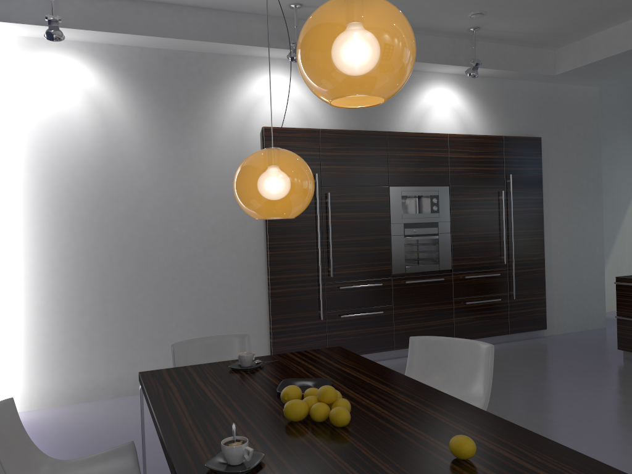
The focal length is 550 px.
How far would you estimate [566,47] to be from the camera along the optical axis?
639 cm

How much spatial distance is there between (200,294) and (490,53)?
416cm

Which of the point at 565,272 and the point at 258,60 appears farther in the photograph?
the point at 565,272

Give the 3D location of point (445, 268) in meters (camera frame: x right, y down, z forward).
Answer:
(1.48, 0.36, 6.26)

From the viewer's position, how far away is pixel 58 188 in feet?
15.7

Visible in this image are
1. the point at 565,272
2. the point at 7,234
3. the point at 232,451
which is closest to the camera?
the point at 232,451

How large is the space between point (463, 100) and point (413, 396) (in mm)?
4949

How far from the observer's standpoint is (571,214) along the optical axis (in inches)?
279

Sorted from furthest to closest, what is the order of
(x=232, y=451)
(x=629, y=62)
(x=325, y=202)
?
(x=629, y=62) > (x=325, y=202) > (x=232, y=451)

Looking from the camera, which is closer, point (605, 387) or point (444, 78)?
point (605, 387)

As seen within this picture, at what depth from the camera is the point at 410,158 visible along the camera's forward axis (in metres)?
6.07

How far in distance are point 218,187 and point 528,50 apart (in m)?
3.98

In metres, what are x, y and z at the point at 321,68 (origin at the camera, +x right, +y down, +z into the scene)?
(0.02, -0.47, 1.53)

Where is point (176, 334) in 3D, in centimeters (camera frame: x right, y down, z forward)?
(-132, 92, 516)

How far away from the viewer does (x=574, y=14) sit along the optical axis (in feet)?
17.8

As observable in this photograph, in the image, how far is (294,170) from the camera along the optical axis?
2271mm

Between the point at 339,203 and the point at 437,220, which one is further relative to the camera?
the point at 437,220

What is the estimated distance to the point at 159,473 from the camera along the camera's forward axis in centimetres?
337

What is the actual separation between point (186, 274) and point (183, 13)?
93.4 inches

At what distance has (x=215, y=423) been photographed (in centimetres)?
200

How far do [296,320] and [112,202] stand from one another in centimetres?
210

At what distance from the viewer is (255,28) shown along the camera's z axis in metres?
5.14

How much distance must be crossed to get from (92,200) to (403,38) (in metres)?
4.04
